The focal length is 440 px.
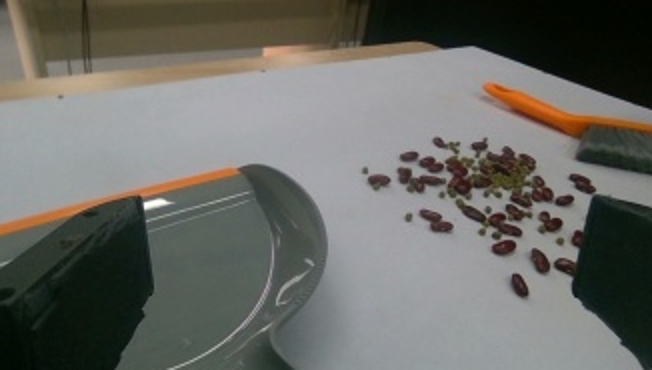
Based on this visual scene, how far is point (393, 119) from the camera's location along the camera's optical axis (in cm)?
41.3

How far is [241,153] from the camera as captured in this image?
1.039 feet

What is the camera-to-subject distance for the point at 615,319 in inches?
3.22

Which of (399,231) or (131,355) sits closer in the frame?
(131,355)

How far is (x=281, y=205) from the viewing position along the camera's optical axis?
0.244 meters

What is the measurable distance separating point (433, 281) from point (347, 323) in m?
0.059

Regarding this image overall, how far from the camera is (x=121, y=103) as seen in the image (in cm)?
36.1

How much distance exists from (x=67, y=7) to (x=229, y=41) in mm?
537

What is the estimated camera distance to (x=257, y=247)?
0.230 metres

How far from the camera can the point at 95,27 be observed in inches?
52.90

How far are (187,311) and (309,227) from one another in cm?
7.0

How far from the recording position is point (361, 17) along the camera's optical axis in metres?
1.793

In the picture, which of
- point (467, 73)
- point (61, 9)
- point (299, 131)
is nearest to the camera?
point (299, 131)

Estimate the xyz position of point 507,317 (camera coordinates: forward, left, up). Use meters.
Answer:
(0.214, -0.090, -0.066)

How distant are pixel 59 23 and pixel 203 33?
453 millimetres

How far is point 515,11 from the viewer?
1.048 m

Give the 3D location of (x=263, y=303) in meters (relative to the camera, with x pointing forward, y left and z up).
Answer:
(0.198, 0.029, -0.055)

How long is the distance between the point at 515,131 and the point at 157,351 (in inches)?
15.08

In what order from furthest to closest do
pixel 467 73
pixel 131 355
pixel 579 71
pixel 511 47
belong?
1. pixel 511 47
2. pixel 579 71
3. pixel 467 73
4. pixel 131 355

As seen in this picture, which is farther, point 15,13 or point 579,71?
point 15,13

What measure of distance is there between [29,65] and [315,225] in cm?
158.7

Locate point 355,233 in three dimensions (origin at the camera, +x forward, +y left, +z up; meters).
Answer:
(0.256, -0.017, -0.029)

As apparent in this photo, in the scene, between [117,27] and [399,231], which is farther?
[117,27]
